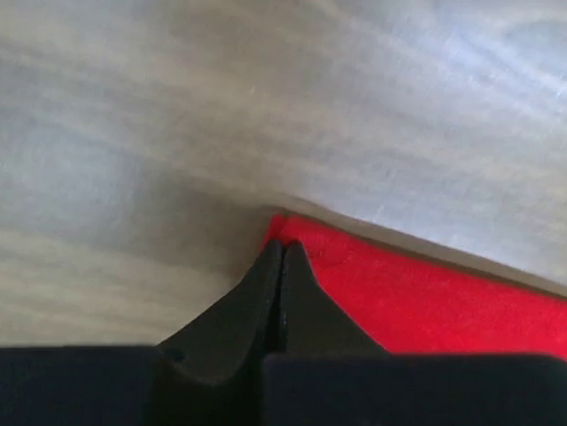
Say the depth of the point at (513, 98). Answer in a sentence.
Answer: Relative to the camera, the point at (513, 98) sits at a depth of 152 mm.
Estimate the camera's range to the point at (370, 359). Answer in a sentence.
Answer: The camera sees the point at (370, 359) at a depth of 33 mm.
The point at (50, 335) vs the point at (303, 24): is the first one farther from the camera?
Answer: yep
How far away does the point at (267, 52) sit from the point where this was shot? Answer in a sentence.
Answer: The point at (267, 52) lies at roughly 140 mm from the camera.
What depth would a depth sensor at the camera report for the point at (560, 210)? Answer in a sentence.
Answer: Relative to the camera, the point at (560, 210) sits at a depth of 167 mm.
